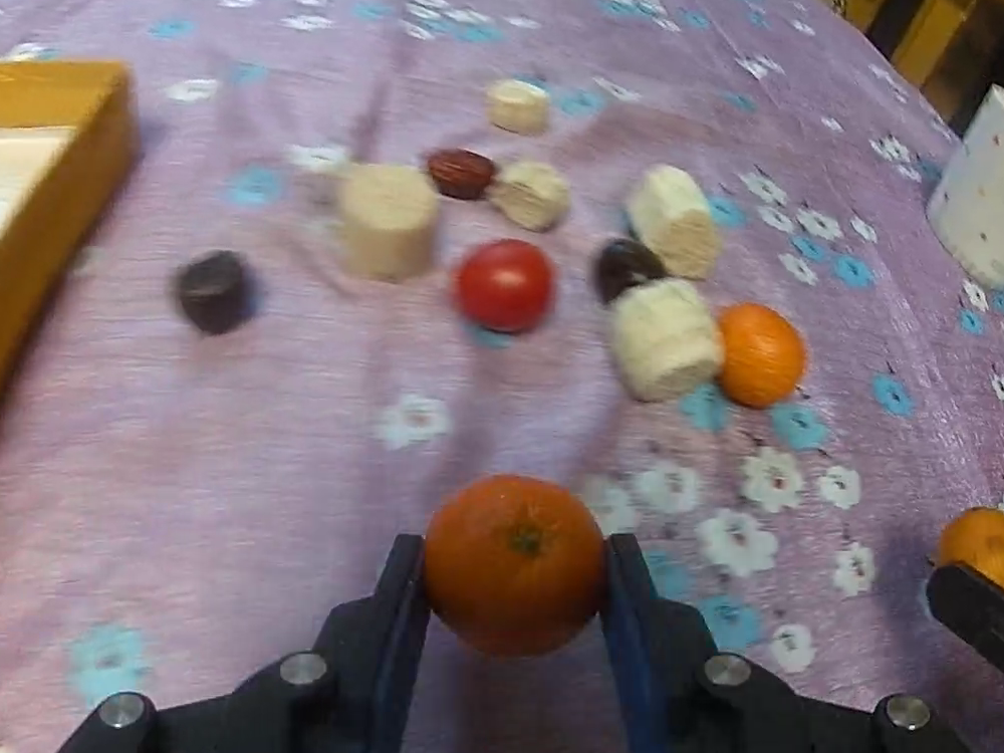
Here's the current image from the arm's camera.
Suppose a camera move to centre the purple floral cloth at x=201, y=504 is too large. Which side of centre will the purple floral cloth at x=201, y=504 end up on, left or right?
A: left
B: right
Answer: B
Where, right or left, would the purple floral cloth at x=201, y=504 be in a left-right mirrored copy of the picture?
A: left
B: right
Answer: B
